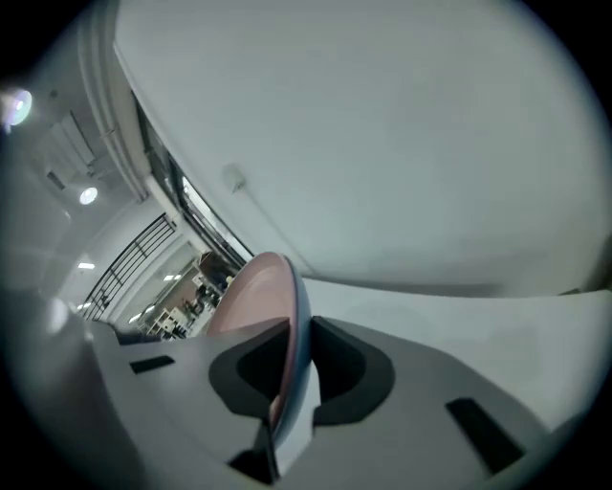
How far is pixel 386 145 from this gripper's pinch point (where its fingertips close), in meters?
0.28

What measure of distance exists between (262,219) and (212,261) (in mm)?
3166

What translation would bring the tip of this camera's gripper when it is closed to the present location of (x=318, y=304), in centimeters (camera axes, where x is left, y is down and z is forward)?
(-3.9, 13.0, 32.6)

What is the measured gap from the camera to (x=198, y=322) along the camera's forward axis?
3620 mm

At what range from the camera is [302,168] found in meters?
0.33

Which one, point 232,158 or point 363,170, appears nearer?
point 363,170

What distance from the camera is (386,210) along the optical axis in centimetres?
27.9

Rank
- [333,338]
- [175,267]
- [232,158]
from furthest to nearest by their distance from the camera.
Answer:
[175,267], [232,158], [333,338]

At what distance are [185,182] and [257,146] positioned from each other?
237.4cm

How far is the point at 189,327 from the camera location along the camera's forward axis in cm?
356.2

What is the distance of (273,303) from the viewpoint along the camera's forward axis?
148 millimetres

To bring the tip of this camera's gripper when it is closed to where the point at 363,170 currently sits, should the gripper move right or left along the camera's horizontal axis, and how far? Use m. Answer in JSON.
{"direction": "right", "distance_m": 0.116}

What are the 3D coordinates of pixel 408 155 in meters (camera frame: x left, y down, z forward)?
(-0.169, -0.153, 0.189)

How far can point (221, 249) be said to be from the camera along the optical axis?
2.71 m

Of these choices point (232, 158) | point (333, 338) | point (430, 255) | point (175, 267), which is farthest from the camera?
point (175, 267)

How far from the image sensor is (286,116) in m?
0.25

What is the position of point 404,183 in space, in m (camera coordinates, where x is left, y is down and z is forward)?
(-0.175, -0.116, 0.224)

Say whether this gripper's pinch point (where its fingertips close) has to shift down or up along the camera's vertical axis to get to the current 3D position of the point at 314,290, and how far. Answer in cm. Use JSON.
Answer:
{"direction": "down", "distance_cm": 10.6}

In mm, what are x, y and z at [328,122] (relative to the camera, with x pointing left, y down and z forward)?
(-38, -236, 224)

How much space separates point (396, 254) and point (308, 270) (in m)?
0.41

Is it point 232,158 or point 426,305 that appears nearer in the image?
point 426,305

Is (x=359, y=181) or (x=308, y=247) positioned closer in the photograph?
(x=359, y=181)

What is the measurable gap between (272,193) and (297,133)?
219 millimetres

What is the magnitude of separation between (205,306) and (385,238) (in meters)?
5.06

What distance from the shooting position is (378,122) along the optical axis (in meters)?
0.18

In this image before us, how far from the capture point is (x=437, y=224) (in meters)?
0.22

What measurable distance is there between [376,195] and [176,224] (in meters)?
5.33
